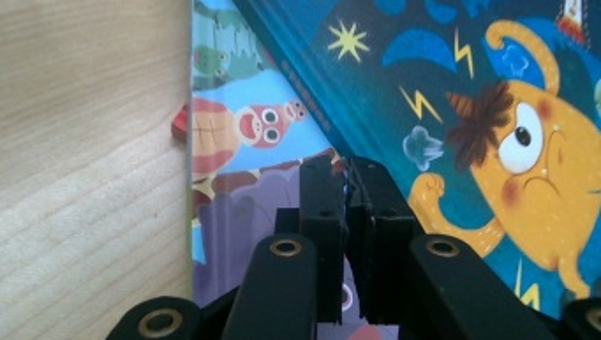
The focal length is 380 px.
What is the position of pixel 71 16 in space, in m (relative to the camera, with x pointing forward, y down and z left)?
(0.141, -0.056, 0.084)

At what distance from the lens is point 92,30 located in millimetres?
142

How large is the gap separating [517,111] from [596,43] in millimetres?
79

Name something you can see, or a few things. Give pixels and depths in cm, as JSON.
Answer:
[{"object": "purple book", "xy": [235, 147], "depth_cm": 12.4}]

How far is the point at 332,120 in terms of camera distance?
5.14 inches

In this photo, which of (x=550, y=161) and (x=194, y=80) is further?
(x=550, y=161)

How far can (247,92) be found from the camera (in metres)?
0.13

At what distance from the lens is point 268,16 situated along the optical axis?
5.30 inches

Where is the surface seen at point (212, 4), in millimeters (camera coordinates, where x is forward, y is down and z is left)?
(138, -59, 31)

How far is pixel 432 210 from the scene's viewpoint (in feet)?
0.43

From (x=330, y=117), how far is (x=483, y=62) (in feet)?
0.26

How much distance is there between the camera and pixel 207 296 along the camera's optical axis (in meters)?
0.11

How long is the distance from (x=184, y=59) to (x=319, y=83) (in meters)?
0.06

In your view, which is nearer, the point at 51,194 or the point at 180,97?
the point at 51,194

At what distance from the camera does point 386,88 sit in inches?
5.56

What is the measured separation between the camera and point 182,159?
13.9 cm

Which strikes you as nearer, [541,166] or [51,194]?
[51,194]

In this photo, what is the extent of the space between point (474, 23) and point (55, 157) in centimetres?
17.3
